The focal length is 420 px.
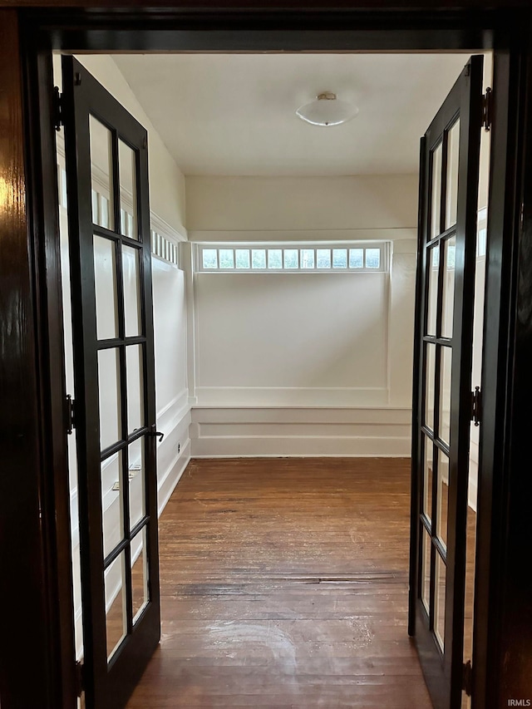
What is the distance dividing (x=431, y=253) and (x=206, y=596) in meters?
2.07

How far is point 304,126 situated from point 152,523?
2.84 metres

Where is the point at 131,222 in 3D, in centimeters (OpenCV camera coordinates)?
(-61, -60, 189)

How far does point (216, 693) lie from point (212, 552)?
1043 millimetres

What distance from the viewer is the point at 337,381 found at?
4602 millimetres

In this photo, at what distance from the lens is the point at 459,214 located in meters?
1.31

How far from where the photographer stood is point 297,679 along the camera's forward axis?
5.69 feet

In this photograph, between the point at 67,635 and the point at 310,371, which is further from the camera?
the point at 310,371

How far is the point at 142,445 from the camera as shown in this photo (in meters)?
1.78

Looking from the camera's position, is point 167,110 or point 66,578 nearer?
point 66,578

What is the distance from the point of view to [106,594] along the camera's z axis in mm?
1607

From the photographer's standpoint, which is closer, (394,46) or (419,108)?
(394,46)

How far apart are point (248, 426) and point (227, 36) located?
378 cm

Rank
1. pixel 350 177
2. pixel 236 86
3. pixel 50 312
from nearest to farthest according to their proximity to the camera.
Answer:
pixel 50 312
pixel 236 86
pixel 350 177

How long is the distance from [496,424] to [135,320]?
1373 millimetres

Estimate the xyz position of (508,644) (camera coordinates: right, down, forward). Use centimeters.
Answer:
(66, 79, 114)

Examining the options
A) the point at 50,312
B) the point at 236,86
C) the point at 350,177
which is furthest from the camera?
the point at 350,177

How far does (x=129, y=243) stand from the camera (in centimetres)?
164

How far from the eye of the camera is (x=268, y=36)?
1111 millimetres

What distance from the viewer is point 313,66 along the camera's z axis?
2.32 metres

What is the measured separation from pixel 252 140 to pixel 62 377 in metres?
2.81

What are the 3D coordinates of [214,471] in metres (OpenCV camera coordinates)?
(-0.51, 1.16, 4.13)

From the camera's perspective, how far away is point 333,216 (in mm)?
4258
